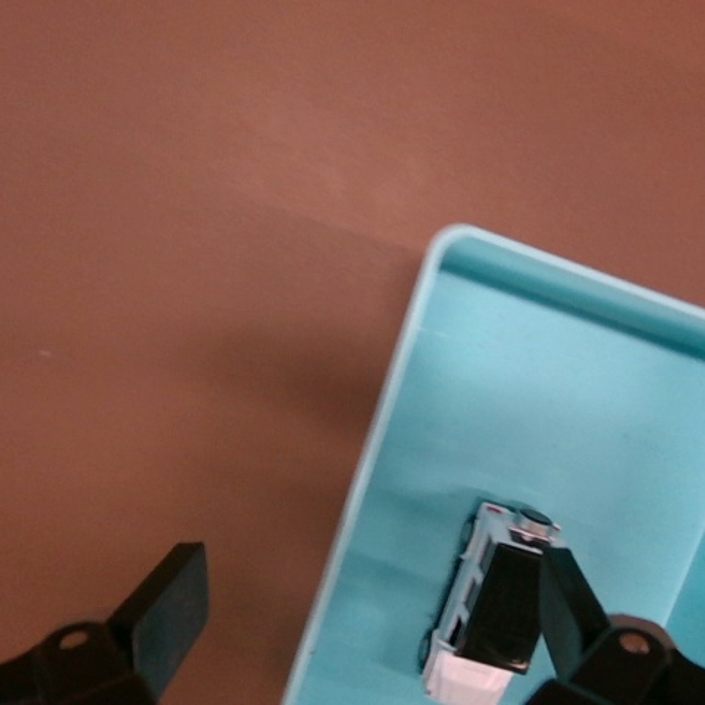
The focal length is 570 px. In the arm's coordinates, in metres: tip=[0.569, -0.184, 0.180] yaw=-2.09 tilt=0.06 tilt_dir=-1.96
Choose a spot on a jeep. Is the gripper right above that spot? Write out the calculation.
Jeep: at (475, 619)
Going straight down, the gripper lands at: (376, 422)
Error right in the image ≈ 0.050 m
Error up in the image ≈ -0.098 m
Image right, in the arm's axes = (cos(yaw), sin(yaw)) = (cos(-2.09), sin(-2.09)) = (-0.496, -0.868)
Image up, in the arm's axes = (-sin(yaw), cos(yaw)) = (0.868, -0.496)
Move = error right × image right + error up × image up = 0.050 × (-0.496, -0.868) + (-0.098) × (0.868, -0.496) = (-0.110, 0.005) m
Target = tip + move = (0.569, -0.184) + (-0.110, 0.005) = (0.459, -0.179) m
Length of the move = √((-0.110)² + 0.005²) = 0.110 m
Lined up (within 0.02 m)? 0.110 ≥ 0.02, so no
